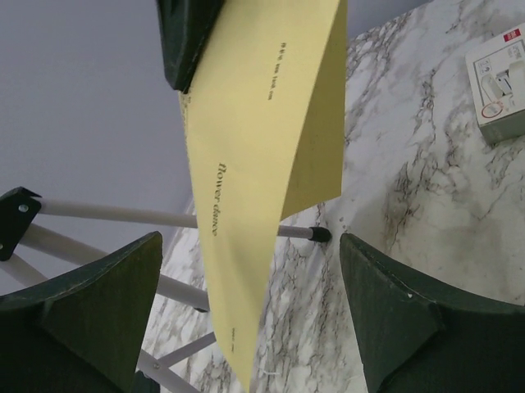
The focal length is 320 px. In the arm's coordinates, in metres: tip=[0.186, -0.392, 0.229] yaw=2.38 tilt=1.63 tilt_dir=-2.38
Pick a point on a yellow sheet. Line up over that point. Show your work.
Yellow sheet: pixel (263, 106)
Spot straight below the gripper: (258, 246)
Offset right in the image ~ 0.038 m
Offset up in the image ~ 0.037 m
Image right, in the arm's axes = (cos(yaw), sin(yaw)) = (cos(2.38), sin(2.38)) = (-0.724, 0.690)
Image up, in the arm's axes = (-sin(yaw), cos(yaw)) = (-0.690, -0.724)
Move = offset right * image right + offset up * image up = 0.038 * (-0.724, 0.690) + 0.037 * (-0.690, -0.724) = (-0.053, -0.001) m
Goal = tip + move = (0.186, -0.392) + (-0.053, -0.001) = (0.133, -0.393) m
Distance to move = sqrt((-0.053)**2 + (-0.001)**2) = 0.053 m
Lined up already (within 0.02 m)? 0.053 >= 0.02, so no
